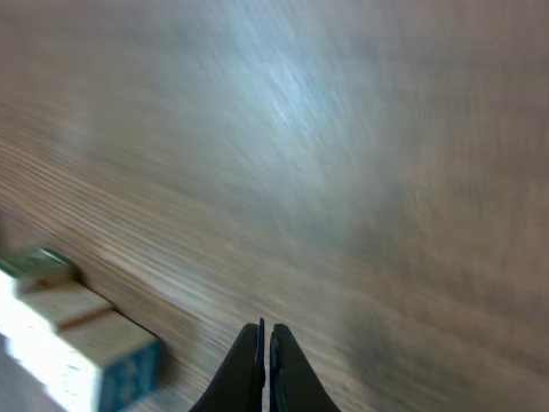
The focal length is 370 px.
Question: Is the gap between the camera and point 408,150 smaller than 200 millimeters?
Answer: yep

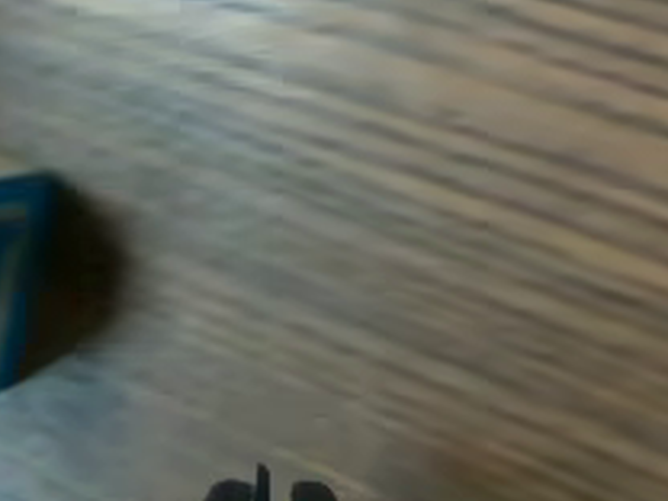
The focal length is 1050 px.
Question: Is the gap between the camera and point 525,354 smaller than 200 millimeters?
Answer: yep

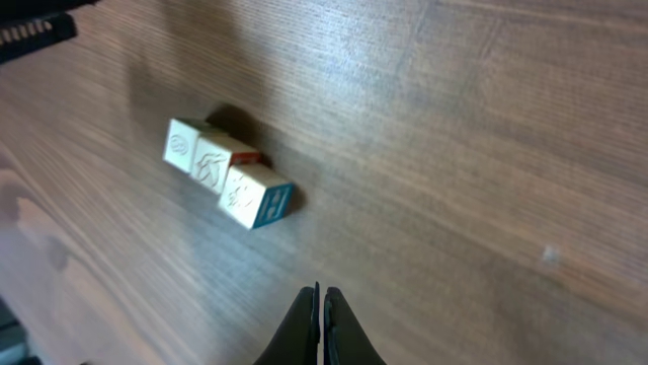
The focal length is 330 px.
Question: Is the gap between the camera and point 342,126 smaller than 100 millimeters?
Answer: nope

